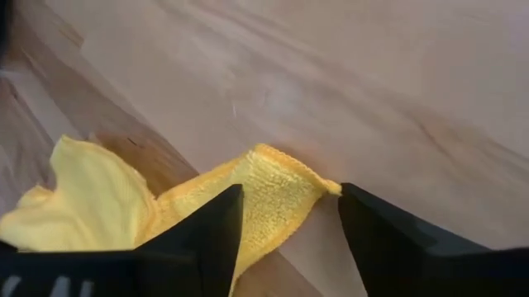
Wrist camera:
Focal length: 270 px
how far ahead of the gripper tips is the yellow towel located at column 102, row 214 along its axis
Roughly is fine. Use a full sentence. Along the tool axis, the yellow towel located at column 102, row 214 sits beyond the tool tip by 5 centimeters.
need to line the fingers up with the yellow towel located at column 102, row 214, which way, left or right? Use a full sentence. Relative to the end effector, the yellow towel located at column 102, row 214 falls on the left.
